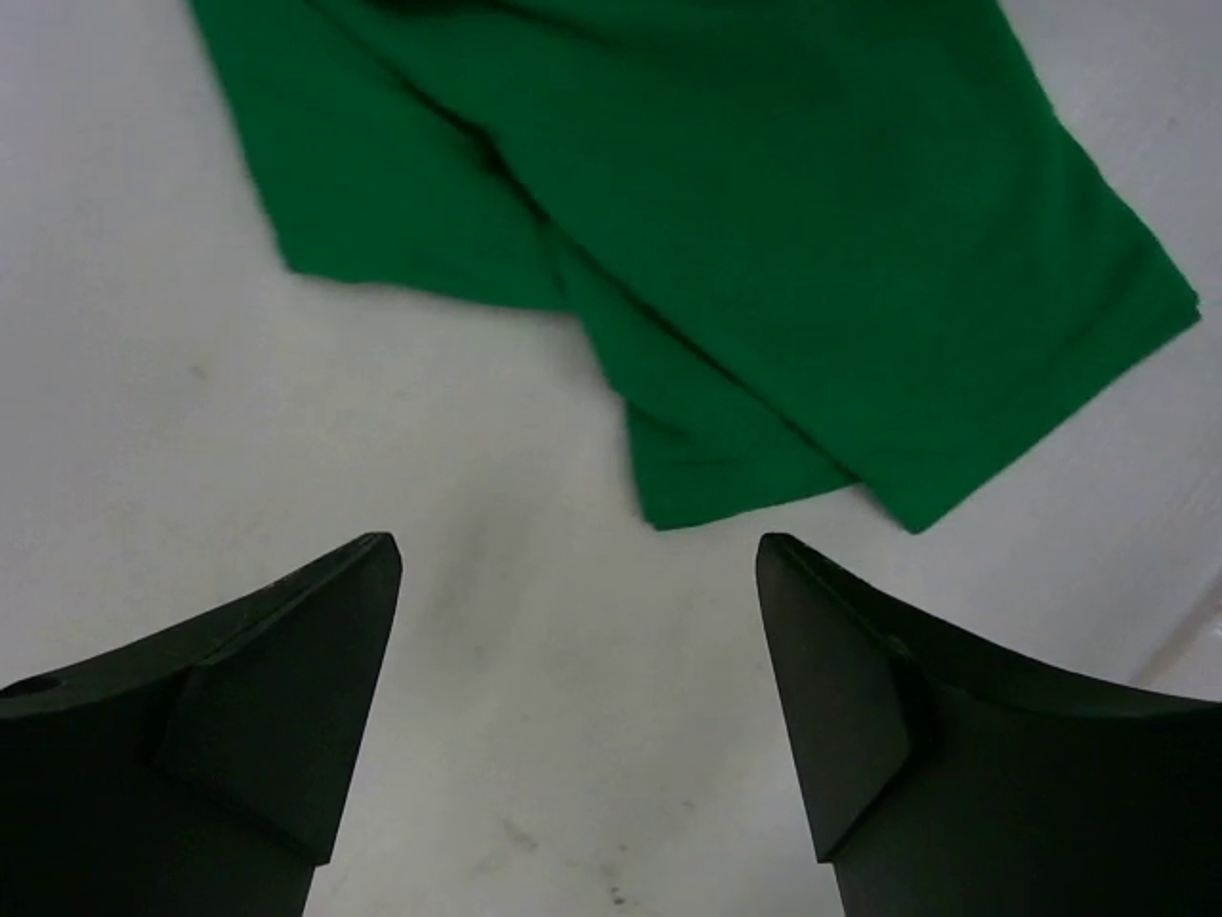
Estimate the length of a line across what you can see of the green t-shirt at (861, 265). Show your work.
Real span: about 25.9 cm
Edge pixels: (291, 265), (1171, 265)
Span in the image = 1171 - 291 = 880 px
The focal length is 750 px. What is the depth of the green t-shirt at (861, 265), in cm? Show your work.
Depth = focal length * real span / span in the image = 750 * 25.9 / 880 = 22.1 cm
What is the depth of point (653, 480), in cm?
23.8
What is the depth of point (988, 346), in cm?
22.6
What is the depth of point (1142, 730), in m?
0.04
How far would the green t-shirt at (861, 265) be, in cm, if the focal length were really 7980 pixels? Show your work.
Depth = focal length * real span / span in the image = 7980 * 25.9 / 880 = 234.9 cm
